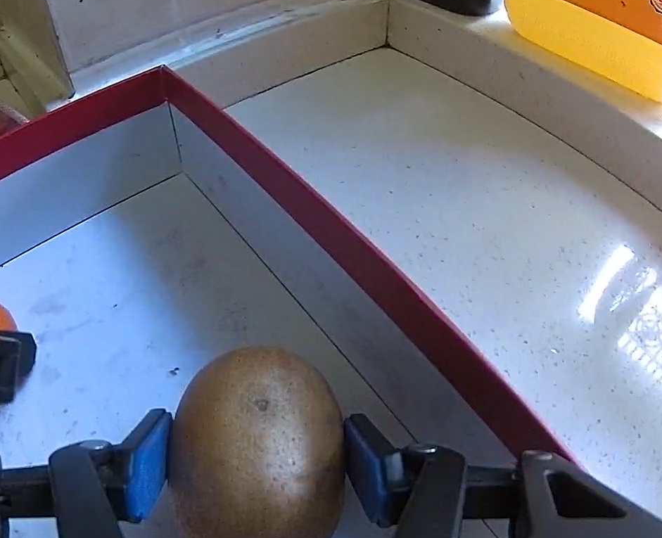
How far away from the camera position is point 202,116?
21.2 cm

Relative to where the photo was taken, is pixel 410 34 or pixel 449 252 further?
pixel 410 34

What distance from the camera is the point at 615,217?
0.902 ft

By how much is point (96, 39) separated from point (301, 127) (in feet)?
0.433

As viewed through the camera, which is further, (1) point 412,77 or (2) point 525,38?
(1) point 412,77

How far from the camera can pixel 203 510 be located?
0.367ft

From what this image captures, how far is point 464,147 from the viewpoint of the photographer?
0.306m

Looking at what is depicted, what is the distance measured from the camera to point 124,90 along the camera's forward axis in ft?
0.707

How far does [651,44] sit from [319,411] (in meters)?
0.291

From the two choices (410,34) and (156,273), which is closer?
(156,273)

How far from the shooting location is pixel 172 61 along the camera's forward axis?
284mm

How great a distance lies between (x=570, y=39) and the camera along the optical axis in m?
0.290

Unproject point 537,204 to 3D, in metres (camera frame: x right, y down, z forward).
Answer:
(0.117, -0.037, 0.278)

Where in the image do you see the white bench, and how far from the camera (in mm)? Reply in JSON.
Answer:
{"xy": [505, 233], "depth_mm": 262}

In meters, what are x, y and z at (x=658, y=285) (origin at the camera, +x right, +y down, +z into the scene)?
(0.179, 0.007, 0.244)

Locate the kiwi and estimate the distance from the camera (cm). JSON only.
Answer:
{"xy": [258, 454], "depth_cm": 11.4}

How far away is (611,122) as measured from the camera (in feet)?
0.926

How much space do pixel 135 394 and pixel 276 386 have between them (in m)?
0.091

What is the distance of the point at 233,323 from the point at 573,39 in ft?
0.892
